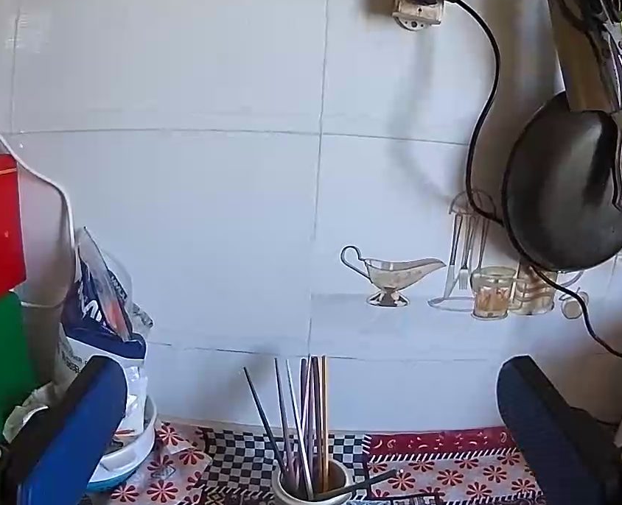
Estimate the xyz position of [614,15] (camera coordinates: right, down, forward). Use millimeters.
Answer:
(338, -258, 367)

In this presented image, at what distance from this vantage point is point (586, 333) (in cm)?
59.2

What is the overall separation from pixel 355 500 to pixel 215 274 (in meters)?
0.361

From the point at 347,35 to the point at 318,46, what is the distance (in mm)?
36

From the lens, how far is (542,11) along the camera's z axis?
0.464 m

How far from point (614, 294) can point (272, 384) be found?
0.531 m

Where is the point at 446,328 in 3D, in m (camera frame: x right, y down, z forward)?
(0.184, 0.105, 0.592)

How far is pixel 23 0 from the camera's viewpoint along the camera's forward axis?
0.470m

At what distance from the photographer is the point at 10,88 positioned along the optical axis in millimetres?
507

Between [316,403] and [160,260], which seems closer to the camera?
[316,403]

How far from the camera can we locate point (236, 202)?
54.9 centimetres

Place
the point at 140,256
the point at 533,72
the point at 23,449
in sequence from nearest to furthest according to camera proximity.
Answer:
the point at 23,449
the point at 533,72
the point at 140,256

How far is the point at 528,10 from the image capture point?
0.465 m

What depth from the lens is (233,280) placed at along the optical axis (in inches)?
22.78

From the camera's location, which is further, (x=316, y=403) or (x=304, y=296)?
(x=304, y=296)

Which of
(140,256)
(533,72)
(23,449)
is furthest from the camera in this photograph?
(140,256)

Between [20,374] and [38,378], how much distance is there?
10.3 centimetres

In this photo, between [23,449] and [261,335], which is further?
[261,335]

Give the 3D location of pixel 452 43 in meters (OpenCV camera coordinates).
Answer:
(0.170, -0.250, 0.485)

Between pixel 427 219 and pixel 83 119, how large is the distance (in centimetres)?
46.1

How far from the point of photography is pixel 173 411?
2.107ft

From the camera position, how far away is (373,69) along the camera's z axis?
499 mm

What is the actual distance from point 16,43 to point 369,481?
717 mm
